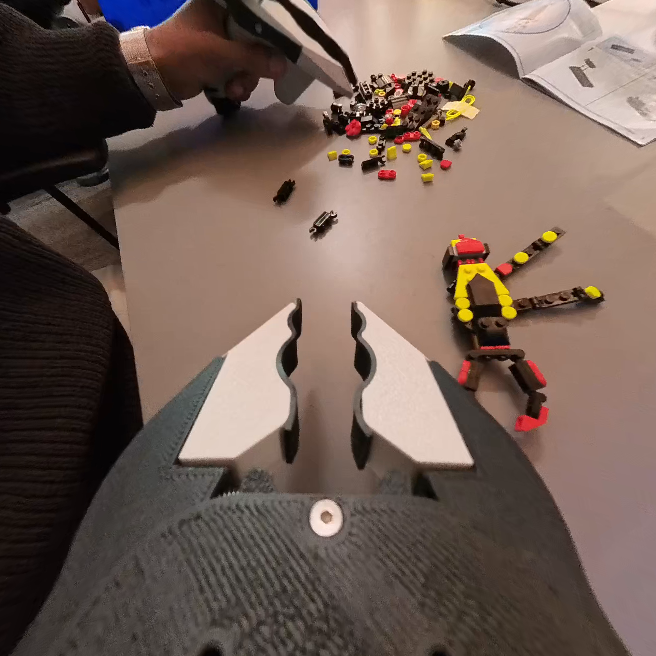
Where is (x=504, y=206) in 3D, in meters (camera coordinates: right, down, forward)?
(0.140, -0.096, 0.218)

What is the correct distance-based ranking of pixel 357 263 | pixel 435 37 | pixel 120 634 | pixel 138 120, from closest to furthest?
1. pixel 120 634
2. pixel 357 263
3. pixel 138 120
4. pixel 435 37

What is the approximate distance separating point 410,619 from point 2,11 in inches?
17.33

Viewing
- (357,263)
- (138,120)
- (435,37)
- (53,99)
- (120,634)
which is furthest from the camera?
(435,37)

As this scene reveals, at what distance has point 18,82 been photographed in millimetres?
225

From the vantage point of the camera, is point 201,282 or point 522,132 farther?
point 522,132

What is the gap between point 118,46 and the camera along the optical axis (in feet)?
0.79

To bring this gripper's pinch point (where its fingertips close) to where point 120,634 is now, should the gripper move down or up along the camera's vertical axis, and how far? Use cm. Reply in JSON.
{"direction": "down", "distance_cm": 5.7}

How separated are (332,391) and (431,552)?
129 millimetres

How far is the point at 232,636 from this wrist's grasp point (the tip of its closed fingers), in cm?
12.9

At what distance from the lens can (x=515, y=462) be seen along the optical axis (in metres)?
0.06

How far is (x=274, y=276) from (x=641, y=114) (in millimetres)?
345

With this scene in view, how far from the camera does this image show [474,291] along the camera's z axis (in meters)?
0.17

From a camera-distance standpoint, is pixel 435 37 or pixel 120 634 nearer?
pixel 120 634

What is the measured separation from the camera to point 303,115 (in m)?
0.30

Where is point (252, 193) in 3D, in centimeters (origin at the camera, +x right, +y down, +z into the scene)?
(-7.1, -12.7, 26.1)

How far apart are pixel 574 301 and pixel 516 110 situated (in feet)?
0.71

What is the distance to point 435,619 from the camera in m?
0.04

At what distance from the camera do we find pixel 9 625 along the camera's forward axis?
13.1 cm

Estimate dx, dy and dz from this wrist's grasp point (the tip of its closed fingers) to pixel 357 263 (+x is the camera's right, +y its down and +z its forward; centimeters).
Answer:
(2.3, -3.5, 6.0)

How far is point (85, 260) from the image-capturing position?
125.3 cm

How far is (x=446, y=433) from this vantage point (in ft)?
0.23

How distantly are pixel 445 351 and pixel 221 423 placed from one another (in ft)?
0.48

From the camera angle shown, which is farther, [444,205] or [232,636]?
[444,205]

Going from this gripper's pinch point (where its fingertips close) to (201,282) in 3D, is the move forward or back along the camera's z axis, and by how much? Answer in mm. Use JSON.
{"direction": "forward", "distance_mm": 71}

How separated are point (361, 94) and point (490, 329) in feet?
0.97

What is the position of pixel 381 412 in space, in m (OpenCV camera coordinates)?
(0.014, 0.023, 0.075)
